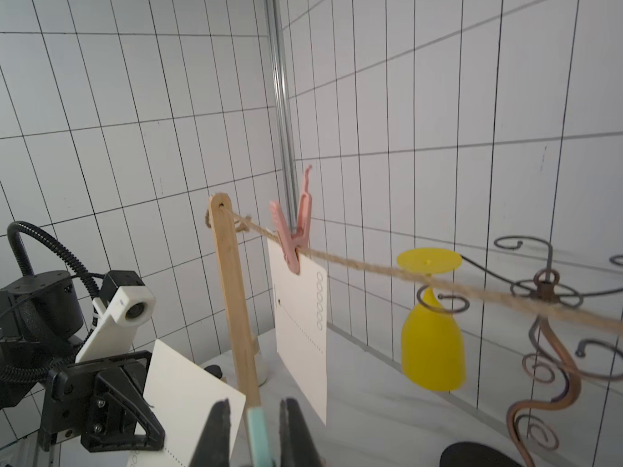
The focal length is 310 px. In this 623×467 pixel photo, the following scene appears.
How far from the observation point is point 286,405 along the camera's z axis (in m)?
0.08

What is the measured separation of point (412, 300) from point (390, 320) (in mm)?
94

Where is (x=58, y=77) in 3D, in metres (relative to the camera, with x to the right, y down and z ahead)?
(-0.508, -0.295, 0.539)

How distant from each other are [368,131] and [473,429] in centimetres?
56.8

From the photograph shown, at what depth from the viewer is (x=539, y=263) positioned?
0.53 metres

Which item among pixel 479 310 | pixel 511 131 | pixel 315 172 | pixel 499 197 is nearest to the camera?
pixel 511 131

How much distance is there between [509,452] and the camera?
558 mm

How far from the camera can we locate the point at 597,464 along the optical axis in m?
0.53

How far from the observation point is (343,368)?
755 millimetres

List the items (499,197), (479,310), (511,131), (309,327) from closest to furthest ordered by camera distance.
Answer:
(309,327), (511,131), (499,197), (479,310)

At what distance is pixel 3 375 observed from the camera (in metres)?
0.26

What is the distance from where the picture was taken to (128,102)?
2.066 ft

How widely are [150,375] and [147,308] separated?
5.9 centimetres

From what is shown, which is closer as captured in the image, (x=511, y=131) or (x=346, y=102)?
(x=511, y=131)

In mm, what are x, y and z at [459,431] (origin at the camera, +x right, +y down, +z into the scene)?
(255, 330, 590)

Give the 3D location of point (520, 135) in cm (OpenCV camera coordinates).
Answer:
(28.9, -12.9, 50.4)

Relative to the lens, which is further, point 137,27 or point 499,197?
point 137,27

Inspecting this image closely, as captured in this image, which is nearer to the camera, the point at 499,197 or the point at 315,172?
the point at 499,197

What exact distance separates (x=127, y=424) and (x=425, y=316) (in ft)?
1.24

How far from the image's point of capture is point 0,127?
48.5 cm

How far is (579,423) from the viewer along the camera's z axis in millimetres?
538

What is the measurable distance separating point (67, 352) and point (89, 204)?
0.44m

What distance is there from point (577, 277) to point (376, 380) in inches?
15.78
